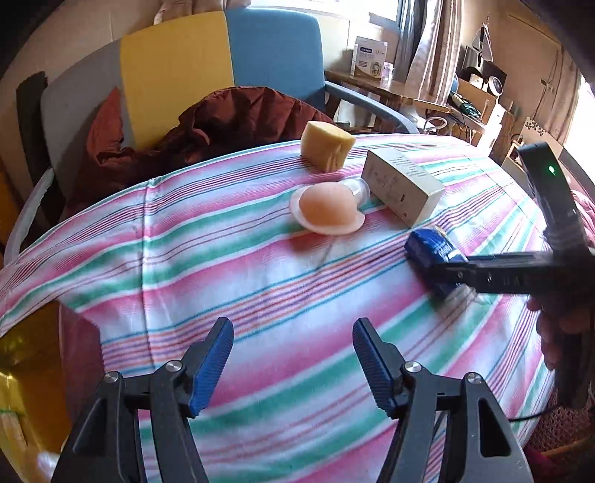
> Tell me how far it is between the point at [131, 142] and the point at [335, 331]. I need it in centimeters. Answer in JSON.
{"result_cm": 84.2}
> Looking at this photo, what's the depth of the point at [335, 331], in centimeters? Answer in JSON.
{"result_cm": 16.4}
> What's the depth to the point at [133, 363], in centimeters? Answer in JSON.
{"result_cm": 13.4}
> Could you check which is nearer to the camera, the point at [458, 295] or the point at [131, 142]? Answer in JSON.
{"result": "point at [458, 295]"}
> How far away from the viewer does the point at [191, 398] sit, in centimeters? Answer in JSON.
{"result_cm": 6.1}
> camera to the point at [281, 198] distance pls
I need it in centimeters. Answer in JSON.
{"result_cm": 25.1}
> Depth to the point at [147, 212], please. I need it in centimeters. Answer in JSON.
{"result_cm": 23.6}
